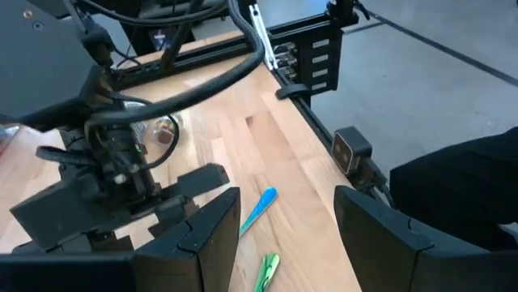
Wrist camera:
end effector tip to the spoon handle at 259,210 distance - 21.8cm
